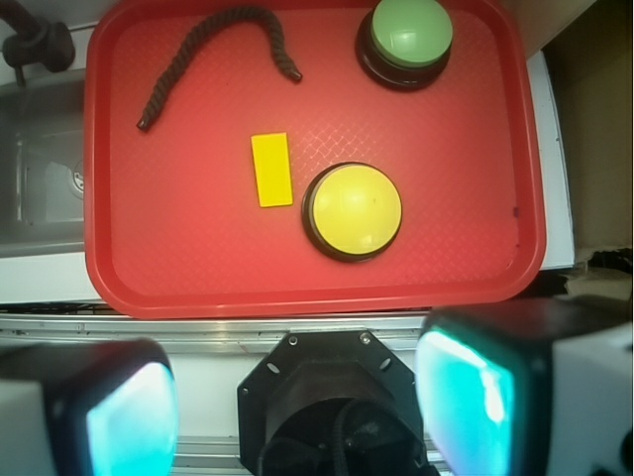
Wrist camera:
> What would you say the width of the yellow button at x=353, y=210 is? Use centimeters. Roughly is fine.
7
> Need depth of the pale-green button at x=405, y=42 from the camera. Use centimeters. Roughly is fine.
26
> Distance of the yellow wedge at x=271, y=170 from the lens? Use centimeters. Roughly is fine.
28
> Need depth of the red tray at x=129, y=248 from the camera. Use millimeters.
286
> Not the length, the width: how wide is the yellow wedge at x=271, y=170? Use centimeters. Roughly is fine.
3
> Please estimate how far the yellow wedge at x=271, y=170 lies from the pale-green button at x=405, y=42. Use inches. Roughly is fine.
6
